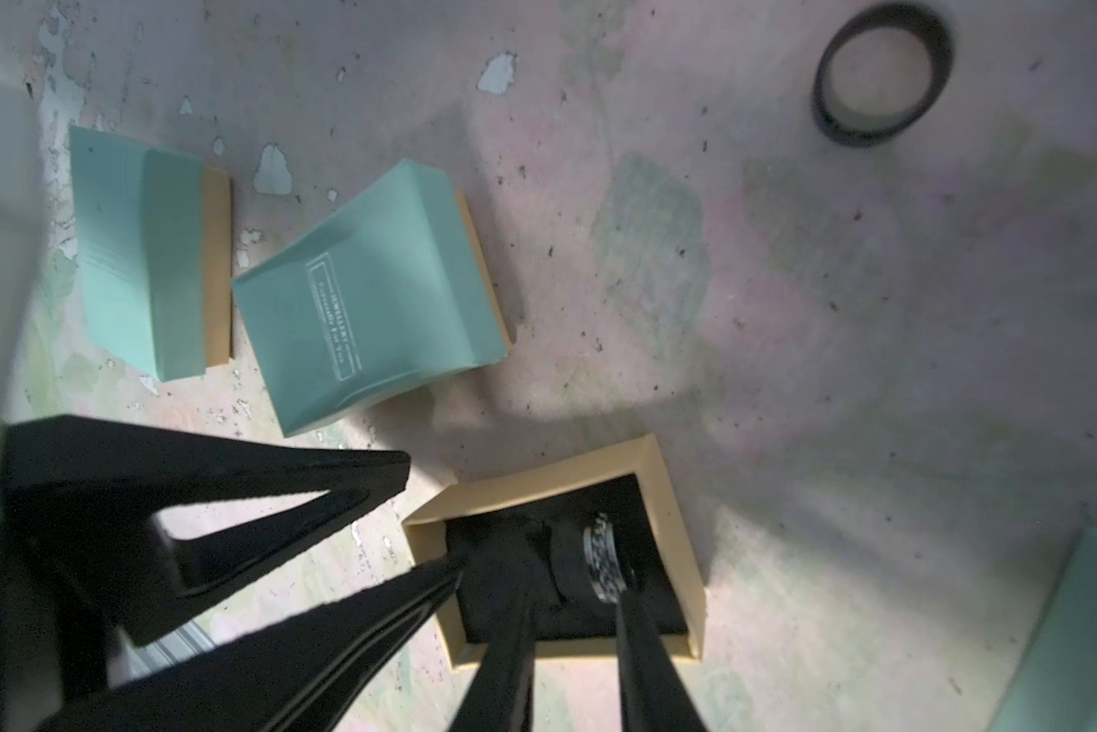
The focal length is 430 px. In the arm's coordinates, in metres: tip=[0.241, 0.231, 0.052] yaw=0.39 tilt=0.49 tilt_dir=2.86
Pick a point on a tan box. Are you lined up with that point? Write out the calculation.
Tan box: pixel (669, 527)
Going straight down, the gripper lands at: (595, 557)
Error right in the image ≈ 0.018 m
Error up in the image ≈ 0.010 m
Image right, in the arm's axes = (cos(yaw), sin(yaw)) = (cos(0.39), sin(0.39)) = (0.925, 0.380)
Image up, in the arm's axes = (-sin(yaw), cos(yaw)) = (-0.380, 0.925)
Move = error right × image right + error up × image up = 0.018 × (0.925, 0.380) + 0.010 × (-0.380, 0.925) = (0.013, 0.016) m
New position = tip + move = (0.241, 0.231) + (0.013, 0.016) = (0.254, 0.247) m
Length of the move = √(0.013² + 0.016²) = 0.021 m
Lined up (within 0.02 m)? 0.021 ≥ 0.02, so no
